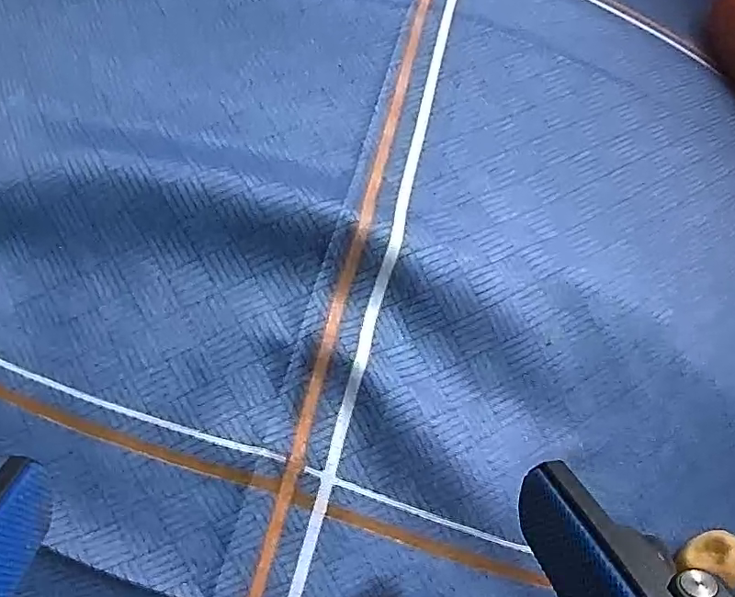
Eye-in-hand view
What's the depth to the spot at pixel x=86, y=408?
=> 135 millimeters
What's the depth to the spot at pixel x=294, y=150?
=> 168 millimeters
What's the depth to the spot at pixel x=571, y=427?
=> 161 millimeters
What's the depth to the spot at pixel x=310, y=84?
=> 176 millimeters
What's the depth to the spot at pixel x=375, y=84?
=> 181 millimeters
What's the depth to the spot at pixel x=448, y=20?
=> 195 millimeters
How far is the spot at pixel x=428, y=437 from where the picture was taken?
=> 148 millimeters
